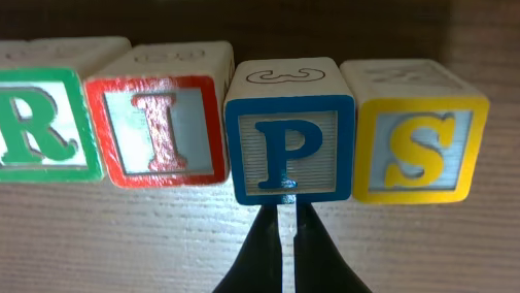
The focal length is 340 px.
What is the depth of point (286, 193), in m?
0.08
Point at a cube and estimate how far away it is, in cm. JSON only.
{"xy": [423, 108], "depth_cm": 7.6}
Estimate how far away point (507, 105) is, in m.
0.11
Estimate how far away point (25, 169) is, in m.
0.08
